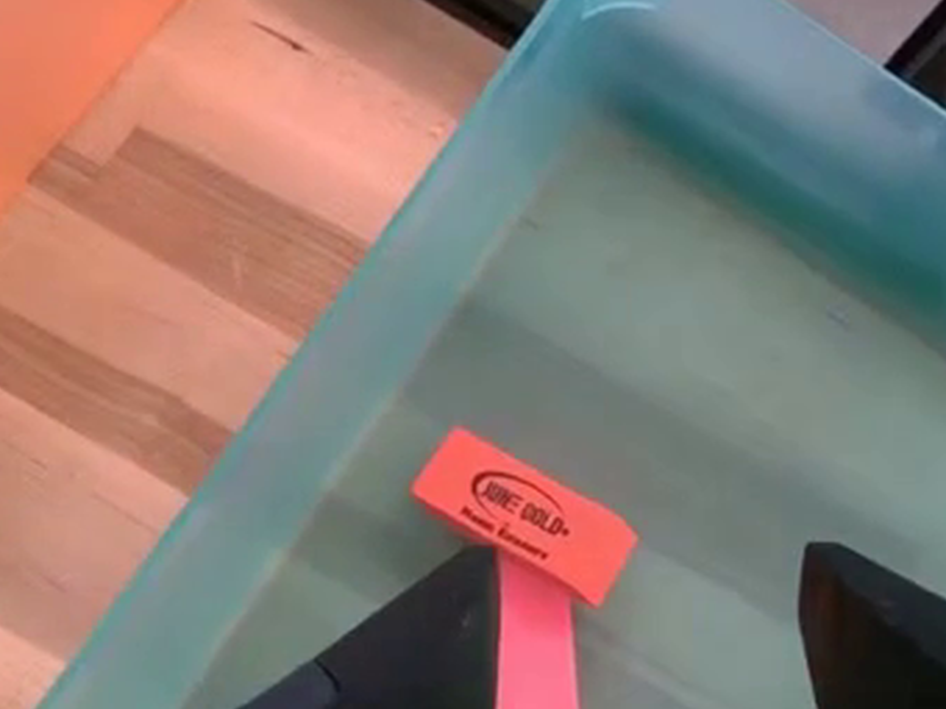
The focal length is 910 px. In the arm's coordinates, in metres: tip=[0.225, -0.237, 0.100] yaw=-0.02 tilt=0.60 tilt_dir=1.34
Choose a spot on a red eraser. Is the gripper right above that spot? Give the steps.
Red eraser: at (524, 515)
Going straight down, the gripper lands at: (559, 605)
Error right in the image ≈ -0.008 m
Error up in the image ≈ 0.020 m
Image right, in the arm's axes = (cos(yaw), sin(yaw)) = (cos(-0.02), sin(-0.02)) = (1.000, -0.020)
Image up, in the arm's axes = (-sin(yaw), cos(yaw)) = (0.020, 1.000)
Move = error right × image right + error up × image up = -0.008 × (1.000, -0.020) + 0.020 × (0.020, 1.000) = (-0.008, 0.020) m
New position = tip + move = (0.225, -0.237) + (-0.008, 0.020) = (0.217, -0.217) m
Distance to move = √((-0.008)² + 0.020²) = 0.022 m
Lined up (within 0.02 m)? 0.022 ≥ 0.02, so no
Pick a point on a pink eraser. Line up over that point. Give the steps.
Pink eraser: at (538, 682)
Going straight down, the gripper lands at: (559, 605)
Error right in the image ≈ -0.005 m
Error up in the image ≈ -0.017 m
Image right, in the arm's axes = (cos(yaw), sin(yaw)) = (cos(-0.02), sin(-0.02)) = (1.000, -0.020)
Image up, in the arm's axes = (-sin(yaw), cos(yaw)) = (0.020, 1.000)
Move = error right × image right + error up × image up = -0.005 × (1.000, -0.020) + (-0.017) × (0.020, 1.000) = (-0.005, -0.017) m
New position = tip + move = (0.225, -0.237) + (-0.005, -0.017) = (0.220, -0.254) m
Distance to move = √((-0.005)² + (-0.017)²) = 0.018 m
Lined up before moving (within 0.02 m)? 0.018 < 0.02, so yes
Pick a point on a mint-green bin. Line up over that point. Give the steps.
Mint-green bin: at (866, 454)
Going straight down, the gripper lands at: (559, 605)
Error right in the image ≈ 0.082 m
Error up in the image ≈ 0.040 m
Image right, in the arm's axes = (cos(yaw), sin(yaw)) = (cos(-0.02), sin(-0.02)) = (1.000, -0.020)
Image up, in the arm's axes = (-sin(yaw), cos(yaw)) = (0.020, 1.000)
Move = error right × image right + error up × image up = 0.082 × (1.000, -0.020) + 0.040 × (0.020, 1.000) = (0.083, 0.038) m
New position = tip + move = (0.225, -0.237) + (0.083, 0.038) = (0.308, -0.199) m
Distance to move = √(0.083² + 0.038²) = 0.091 m
Lined up before moving (within 0.02 m)? 0.091 ≥ 0.02, so no
